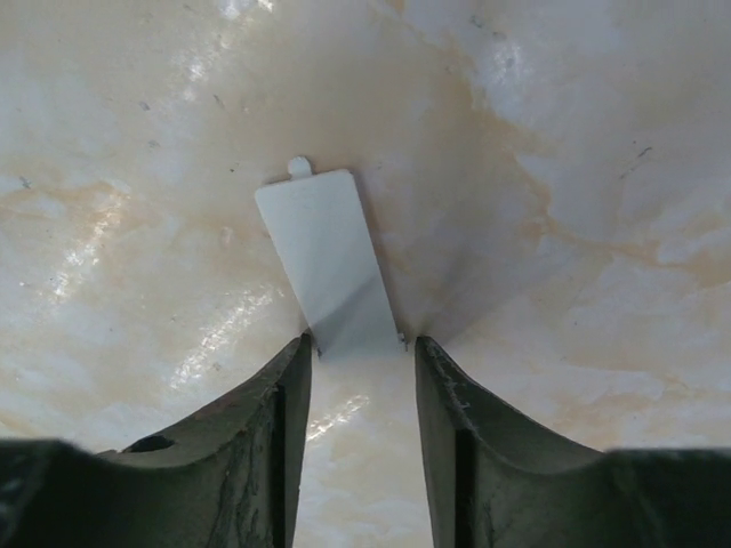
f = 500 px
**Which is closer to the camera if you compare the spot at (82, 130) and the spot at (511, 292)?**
the spot at (82, 130)

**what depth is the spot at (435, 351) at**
roughly 12.6 cm

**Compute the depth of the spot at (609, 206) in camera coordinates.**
roughly 11.7 cm

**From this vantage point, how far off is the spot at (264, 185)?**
roughly 11.8 cm

